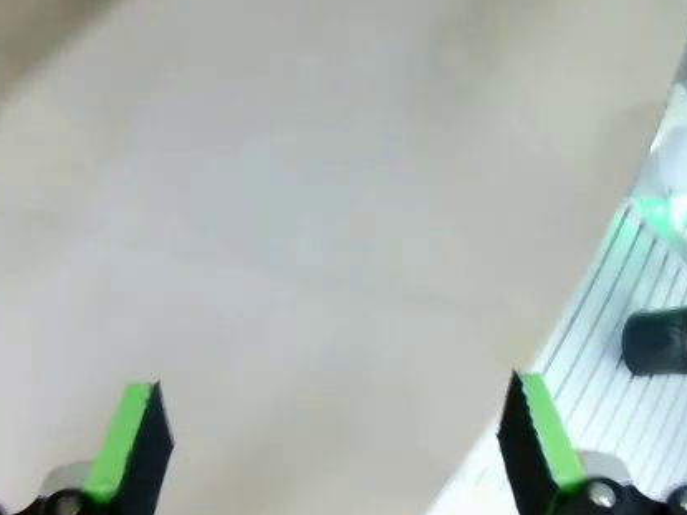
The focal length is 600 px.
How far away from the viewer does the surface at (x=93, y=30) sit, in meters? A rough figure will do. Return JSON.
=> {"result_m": 0.37}
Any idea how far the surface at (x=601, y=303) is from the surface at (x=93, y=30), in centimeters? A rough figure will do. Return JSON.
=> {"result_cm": 63}
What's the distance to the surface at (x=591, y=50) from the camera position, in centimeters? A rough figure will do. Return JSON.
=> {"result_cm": 58}
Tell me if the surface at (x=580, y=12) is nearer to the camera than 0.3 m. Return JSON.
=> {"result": false}
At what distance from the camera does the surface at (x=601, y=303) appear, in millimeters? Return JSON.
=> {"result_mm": 694}
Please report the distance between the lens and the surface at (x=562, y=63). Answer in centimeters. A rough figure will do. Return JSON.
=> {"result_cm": 55}
